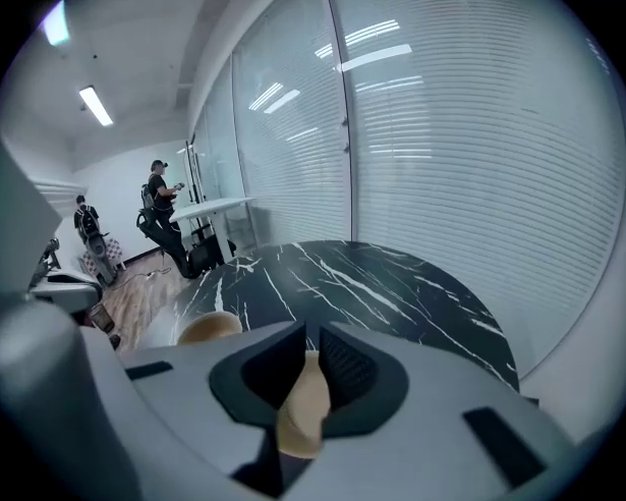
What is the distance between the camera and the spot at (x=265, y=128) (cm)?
81.2 centimeters
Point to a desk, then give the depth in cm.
(x=213, y=208), 91.8 centimeters
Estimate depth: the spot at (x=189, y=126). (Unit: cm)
227.7 centimeters
